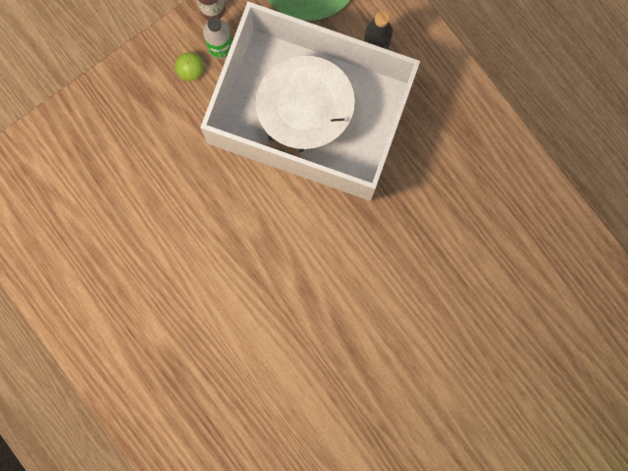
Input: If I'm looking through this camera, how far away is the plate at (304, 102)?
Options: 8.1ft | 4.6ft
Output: 8.1ft
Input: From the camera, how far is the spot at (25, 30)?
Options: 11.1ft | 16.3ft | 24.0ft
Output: 11.1ft
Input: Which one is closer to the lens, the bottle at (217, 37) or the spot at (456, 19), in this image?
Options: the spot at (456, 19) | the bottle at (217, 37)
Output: the bottle at (217, 37)
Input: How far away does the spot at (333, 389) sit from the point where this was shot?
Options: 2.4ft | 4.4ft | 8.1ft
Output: 8.1ft
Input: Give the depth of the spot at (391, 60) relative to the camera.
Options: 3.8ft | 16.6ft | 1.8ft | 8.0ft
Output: 8.0ft
